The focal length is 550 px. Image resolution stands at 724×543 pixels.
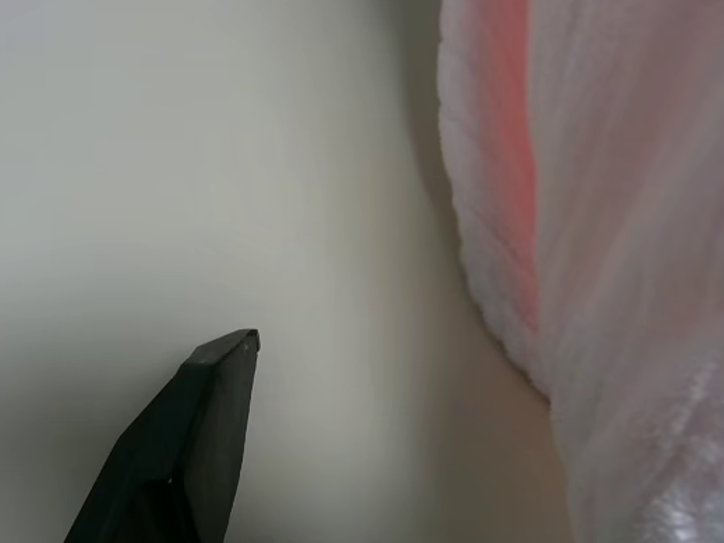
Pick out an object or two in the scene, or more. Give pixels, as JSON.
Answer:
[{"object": "towel", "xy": [656, 233]}]

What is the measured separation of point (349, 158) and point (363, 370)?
0.076 metres

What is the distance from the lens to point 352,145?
0.188 metres

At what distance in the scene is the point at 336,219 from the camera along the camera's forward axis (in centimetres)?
16.8

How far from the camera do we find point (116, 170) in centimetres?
15.6

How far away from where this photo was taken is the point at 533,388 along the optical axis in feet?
0.508

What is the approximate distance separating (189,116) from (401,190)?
71mm

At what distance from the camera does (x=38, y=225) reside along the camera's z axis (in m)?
0.140

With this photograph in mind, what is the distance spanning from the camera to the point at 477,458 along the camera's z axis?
139 mm

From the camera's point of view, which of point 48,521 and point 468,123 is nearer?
point 48,521

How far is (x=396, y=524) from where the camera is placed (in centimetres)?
12.4

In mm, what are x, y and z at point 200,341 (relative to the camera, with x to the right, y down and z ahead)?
(-40, 17, 135)

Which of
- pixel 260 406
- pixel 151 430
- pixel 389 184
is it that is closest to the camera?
pixel 151 430

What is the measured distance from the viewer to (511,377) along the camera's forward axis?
0.509ft

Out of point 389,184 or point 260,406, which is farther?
point 389,184

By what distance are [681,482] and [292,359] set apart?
90mm

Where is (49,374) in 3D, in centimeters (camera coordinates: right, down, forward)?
(-7.0, 2.3, 12.1)

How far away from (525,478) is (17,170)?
0.515 ft
